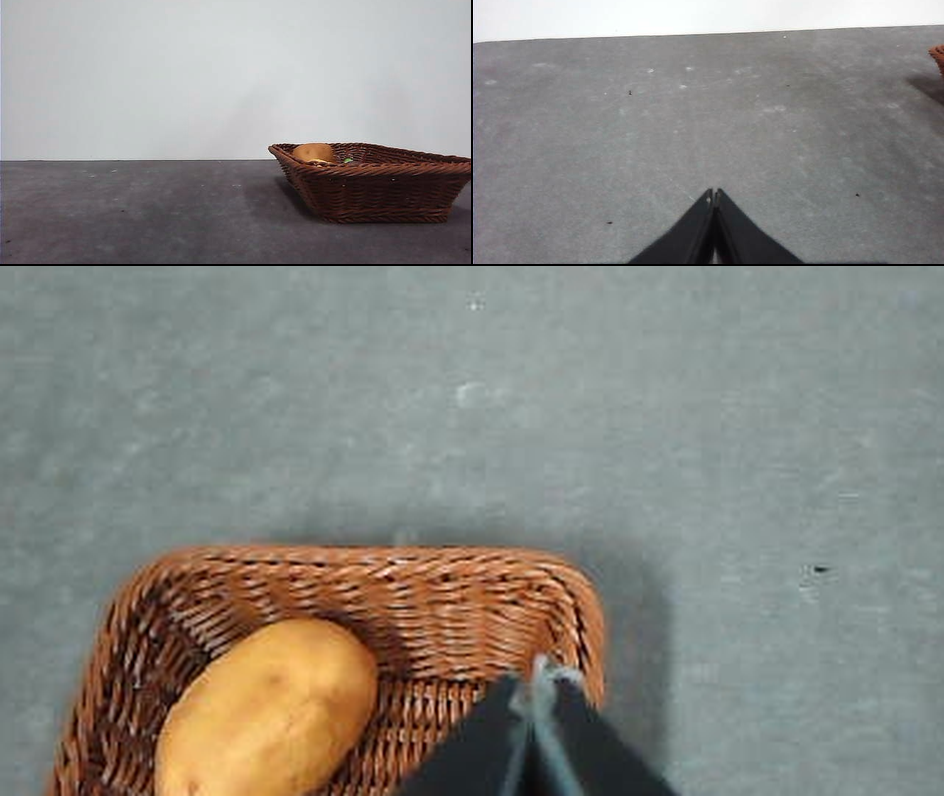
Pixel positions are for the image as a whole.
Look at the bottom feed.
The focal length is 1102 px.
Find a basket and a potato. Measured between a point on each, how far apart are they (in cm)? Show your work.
Basket: at (450, 598), depth ≈ 42.3 cm
Potato: at (265, 727), depth ≈ 38.8 cm
Offset across the image ≈ 7.4 cm
Depth offset = 42.3 - 38.8 = 3.5 cm
Distance = sqrt(offset across the image^2 + depth offset^2) = sqrt(7.4^2 + 3.5^2) = 8.2 cm
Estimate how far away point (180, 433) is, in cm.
55.0
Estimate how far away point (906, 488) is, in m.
0.48
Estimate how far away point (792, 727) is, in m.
0.43
